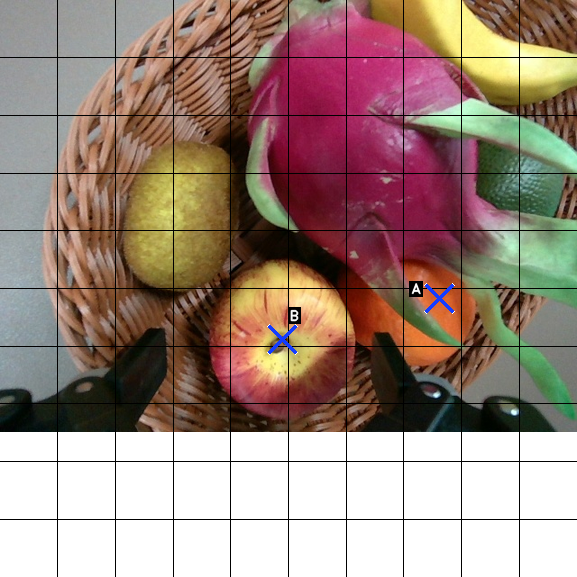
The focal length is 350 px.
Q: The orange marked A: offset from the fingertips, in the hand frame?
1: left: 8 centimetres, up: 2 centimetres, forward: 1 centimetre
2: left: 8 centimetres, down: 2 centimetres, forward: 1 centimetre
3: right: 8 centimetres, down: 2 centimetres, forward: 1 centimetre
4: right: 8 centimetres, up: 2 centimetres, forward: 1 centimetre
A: 4
